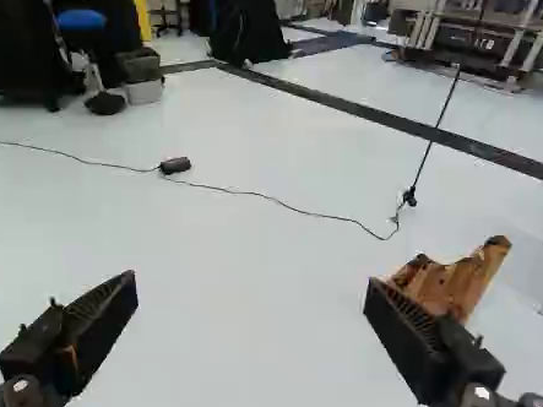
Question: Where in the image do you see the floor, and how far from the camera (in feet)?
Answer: (215, 403), 2.7 ft

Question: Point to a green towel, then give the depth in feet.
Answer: green towel not visible

